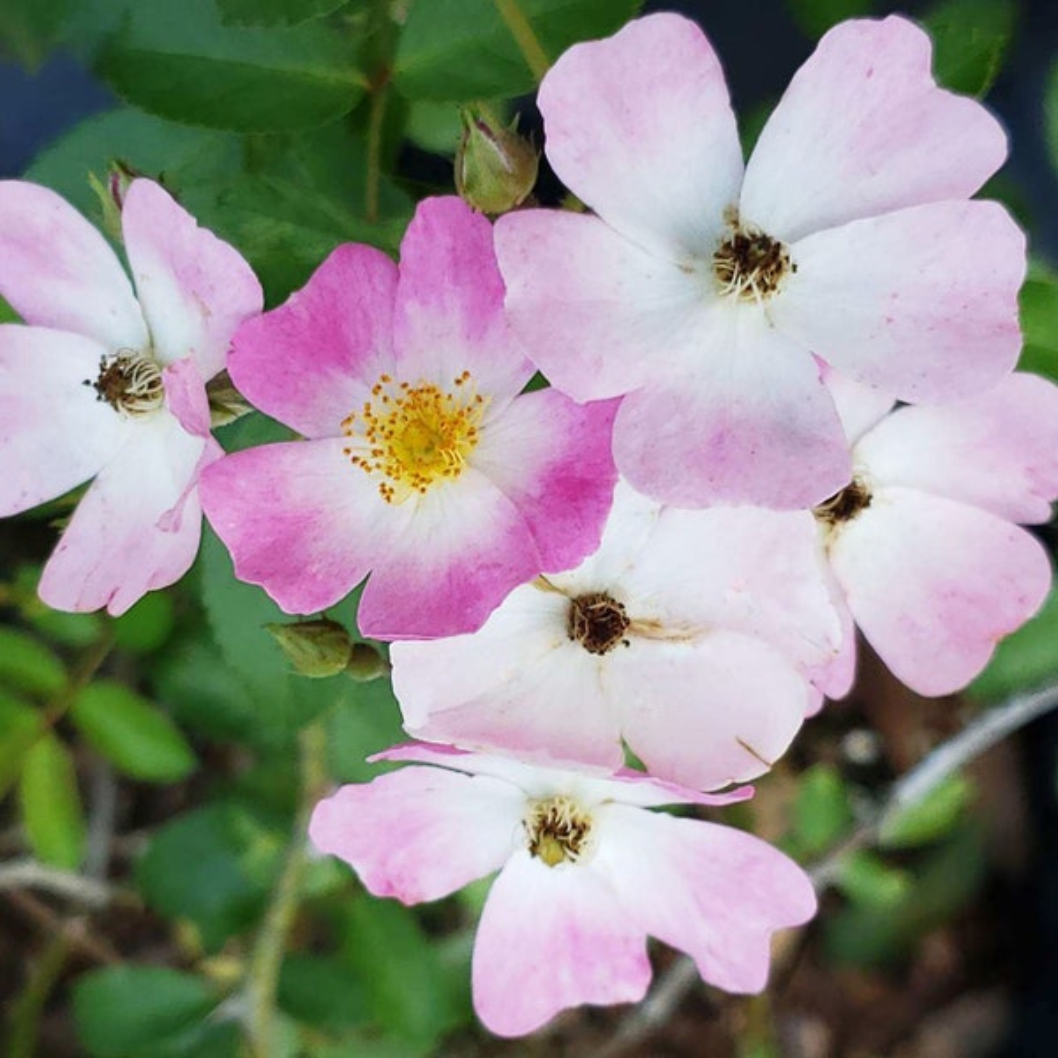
how far away is the green stem at pixel (283,901) from the camera in this shot
(in meters)
approx. 0.269 metres
How far apart are the green stem at pixel (283,901) and the white flower with pink tint at pixel (760,253) in real space, point to point? (in meters)
approx. 0.116 metres
Report the point-to-point distance between the flower stem at pixel (374,150) and the point at (625,822). (in meters)
approx. 0.072 metres
How distant is the point at (498,473) from the flower center disc at pixel (415,434)? (in meters)
approx. 0.008 metres
Find the distance between the white flower with pink tint at pixel (760,253) and the camera. (in meters)
approx. 0.193 metres
Estimate depth: the point at (625,822). (in meters)
approx. 0.213 metres
How far is the flower stem at pixel (374,150) from me, looking through this camera? (in meters)
approx. 0.216 metres
How far back from the lens is the flower center disc at pixel (415,434)? (in meters)
approx. 0.197 metres
